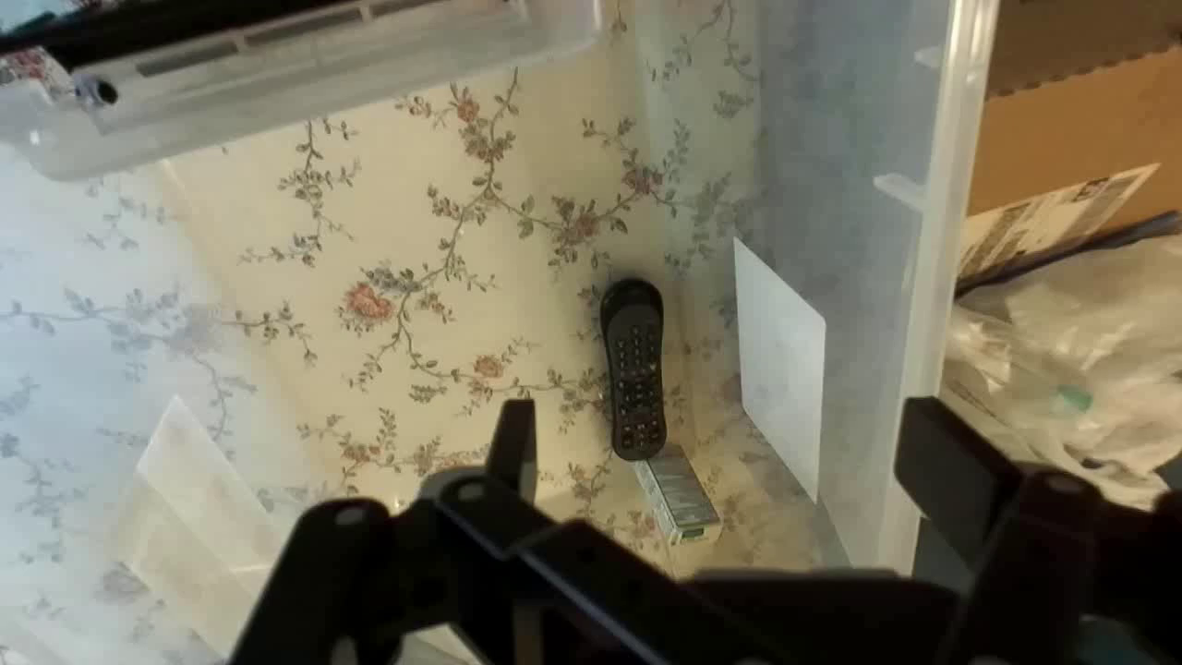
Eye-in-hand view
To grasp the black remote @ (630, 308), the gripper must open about 4 centimetres.
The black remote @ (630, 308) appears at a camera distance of 53 centimetres.
